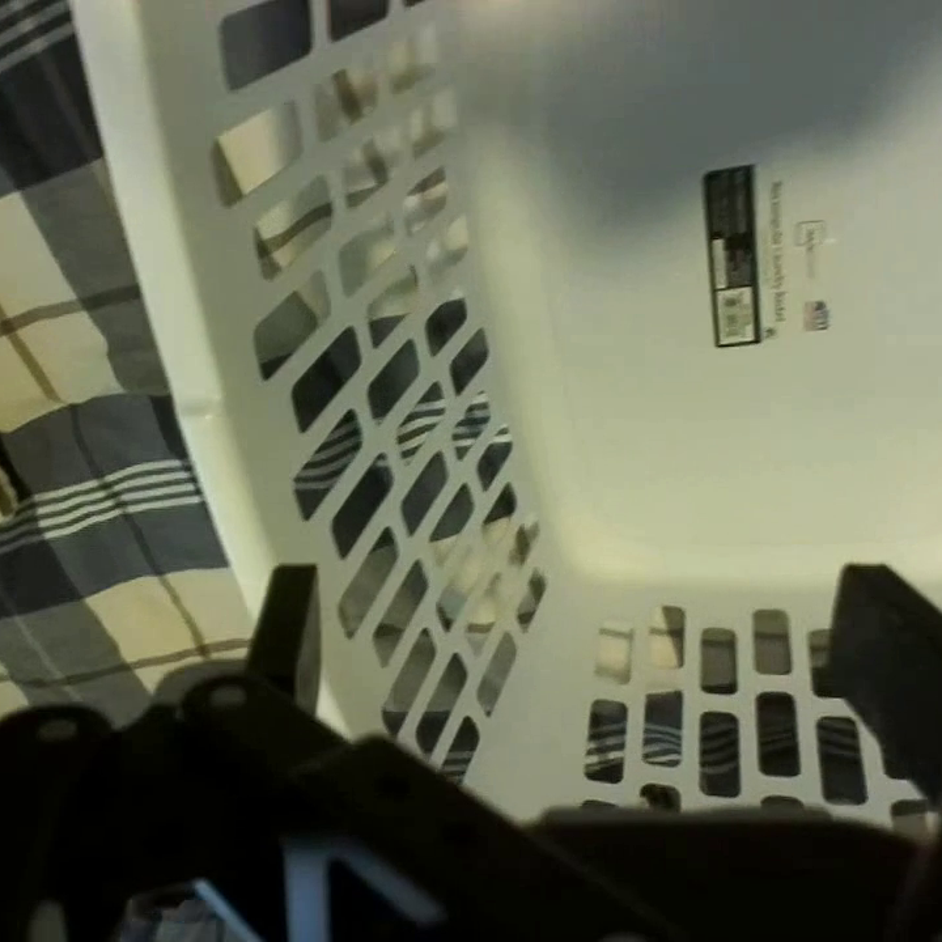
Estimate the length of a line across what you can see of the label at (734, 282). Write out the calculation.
Actual span ≈ 9.6 cm
Edge pixels: (727, 168), (739, 345)
Span in pixels = √((739 − 727)² + (345 − 168)²) = 177 px
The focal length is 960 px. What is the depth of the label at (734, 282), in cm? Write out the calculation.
Depth = focal length × actual span ÷ span in pixels = 960 × 9.6 ÷ 177 = 52.1 cm
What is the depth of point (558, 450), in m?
0.60
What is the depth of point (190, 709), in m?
0.11
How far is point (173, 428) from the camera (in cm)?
66.8
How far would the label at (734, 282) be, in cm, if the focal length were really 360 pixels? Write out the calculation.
Depth = focal length × actual span ÷ span in pixels = 360 × 9.6 ÷ 177 = 19.5 cm
